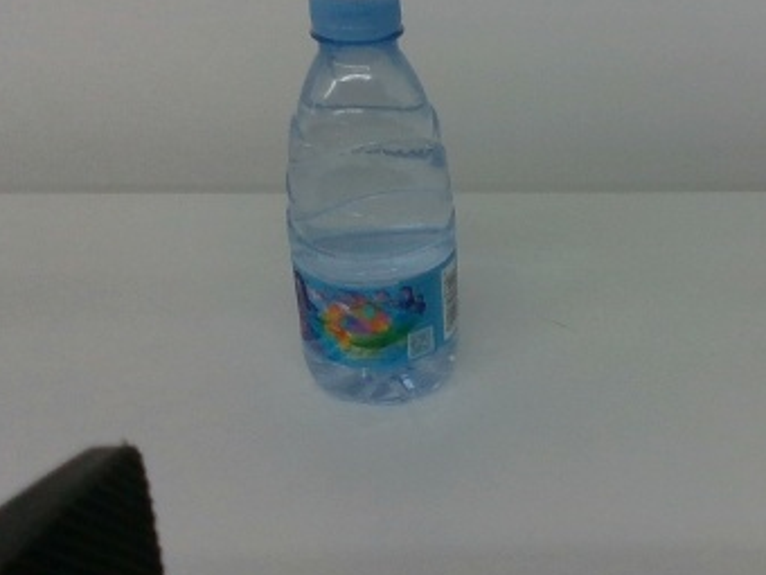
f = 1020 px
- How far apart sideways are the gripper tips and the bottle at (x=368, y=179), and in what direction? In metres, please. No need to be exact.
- Around 0.06 metres to the left.
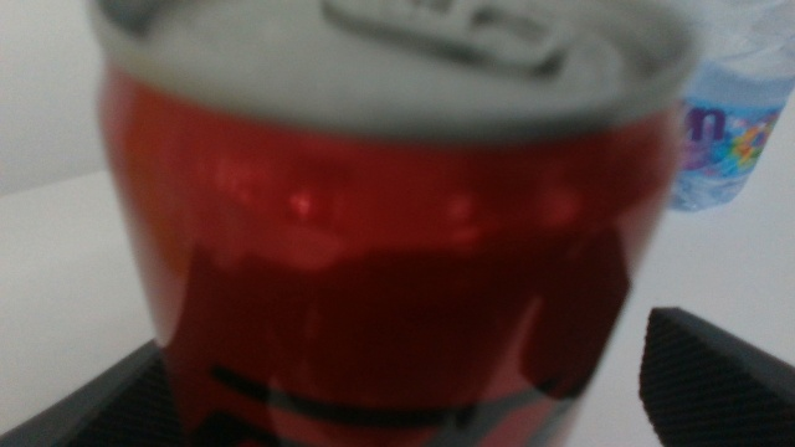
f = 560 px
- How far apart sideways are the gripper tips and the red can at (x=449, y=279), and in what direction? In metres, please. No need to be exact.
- Around 0.02 metres to the right.
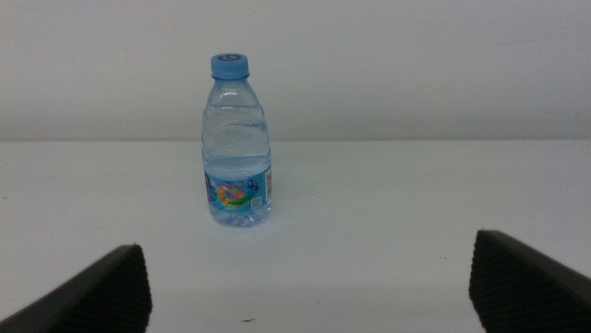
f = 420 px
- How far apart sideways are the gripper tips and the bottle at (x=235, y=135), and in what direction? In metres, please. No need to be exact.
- Around 0.06 metres to the left.
